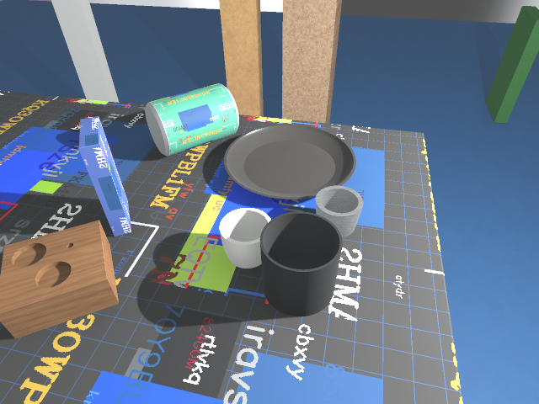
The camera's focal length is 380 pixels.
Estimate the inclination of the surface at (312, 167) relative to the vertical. 90 deg
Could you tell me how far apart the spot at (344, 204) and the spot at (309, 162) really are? 10.3 cm
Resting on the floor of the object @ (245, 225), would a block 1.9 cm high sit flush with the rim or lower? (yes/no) yes
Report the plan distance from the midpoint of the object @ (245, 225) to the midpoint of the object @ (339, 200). 10.4 cm
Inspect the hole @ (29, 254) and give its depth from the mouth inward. 0.5 cm
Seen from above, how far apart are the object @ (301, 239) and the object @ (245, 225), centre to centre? 6.4 cm
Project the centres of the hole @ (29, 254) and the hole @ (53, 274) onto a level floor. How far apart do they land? 3.9 cm
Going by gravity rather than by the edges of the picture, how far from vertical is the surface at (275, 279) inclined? 1 deg
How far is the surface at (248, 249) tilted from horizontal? 89 deg
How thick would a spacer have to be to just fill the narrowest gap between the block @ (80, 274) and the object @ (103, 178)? 1.1 cm
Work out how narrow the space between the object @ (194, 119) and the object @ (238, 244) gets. 16.3 cm
